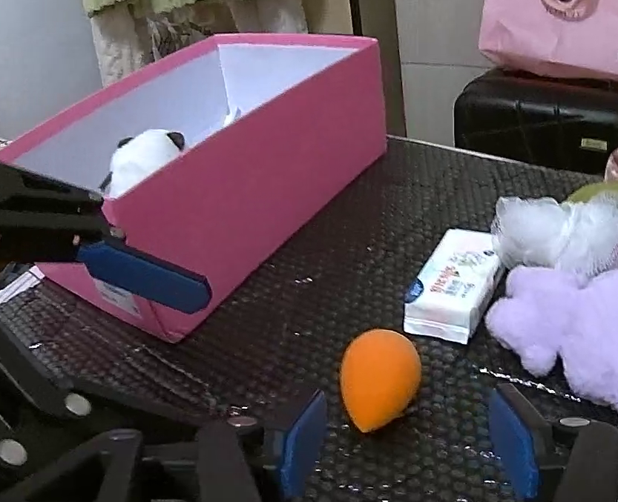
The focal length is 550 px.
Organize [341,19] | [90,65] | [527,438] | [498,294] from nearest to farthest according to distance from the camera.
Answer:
[527,438]
[498,294]
[341,19]
[90,65]

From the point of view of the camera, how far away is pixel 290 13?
4.526 ft

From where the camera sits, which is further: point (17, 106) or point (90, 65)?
point (90, 65)

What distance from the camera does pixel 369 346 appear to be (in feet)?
0.893

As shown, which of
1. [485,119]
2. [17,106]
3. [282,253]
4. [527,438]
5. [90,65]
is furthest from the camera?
[90,65]

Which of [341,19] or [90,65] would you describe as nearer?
[341,19]

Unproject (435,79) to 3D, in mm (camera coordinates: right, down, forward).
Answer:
(284, -401, 1220)

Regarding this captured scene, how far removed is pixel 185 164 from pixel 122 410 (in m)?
0.194

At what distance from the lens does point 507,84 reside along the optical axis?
38.44 inches

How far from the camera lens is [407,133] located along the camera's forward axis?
4.419 ft

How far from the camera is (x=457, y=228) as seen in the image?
40.3cm

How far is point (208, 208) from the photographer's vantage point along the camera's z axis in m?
0.348

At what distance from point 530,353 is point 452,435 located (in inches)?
2.33

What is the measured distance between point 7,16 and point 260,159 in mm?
1480

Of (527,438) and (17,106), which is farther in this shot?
(17,106)

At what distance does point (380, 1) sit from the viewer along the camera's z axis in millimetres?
1343

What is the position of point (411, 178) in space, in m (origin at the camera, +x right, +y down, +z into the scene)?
(0.088, -0.063, 0.473)

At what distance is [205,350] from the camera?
342 millimetres

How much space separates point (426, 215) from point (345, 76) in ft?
0.426

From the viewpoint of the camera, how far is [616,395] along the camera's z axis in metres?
0.230

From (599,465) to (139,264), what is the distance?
19.0 centimetres

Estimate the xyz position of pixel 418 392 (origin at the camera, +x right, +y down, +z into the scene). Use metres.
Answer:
(0.057, 0.076, 0.285)

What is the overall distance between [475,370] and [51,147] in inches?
15.31
